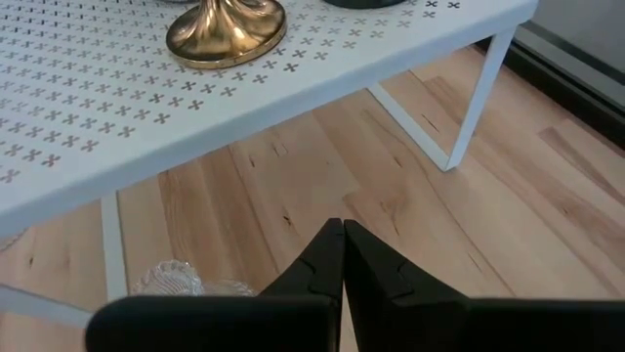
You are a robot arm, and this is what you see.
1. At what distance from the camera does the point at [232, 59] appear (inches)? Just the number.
6.0
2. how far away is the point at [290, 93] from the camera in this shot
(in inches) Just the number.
5.5
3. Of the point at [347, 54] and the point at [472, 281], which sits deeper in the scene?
point at [472, 281]
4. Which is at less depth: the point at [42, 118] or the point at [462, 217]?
point at [42, 118]
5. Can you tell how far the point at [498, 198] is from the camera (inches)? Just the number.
10.6
